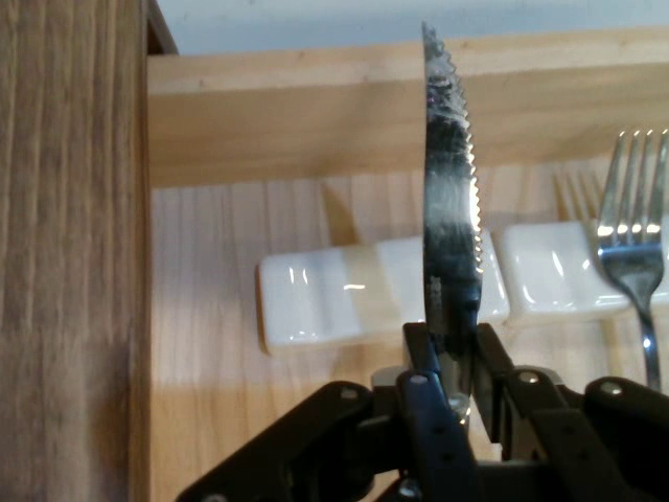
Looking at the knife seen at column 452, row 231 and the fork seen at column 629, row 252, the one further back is the fork.
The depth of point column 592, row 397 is 13 centimetres.
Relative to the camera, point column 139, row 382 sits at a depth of 17 centimetres.
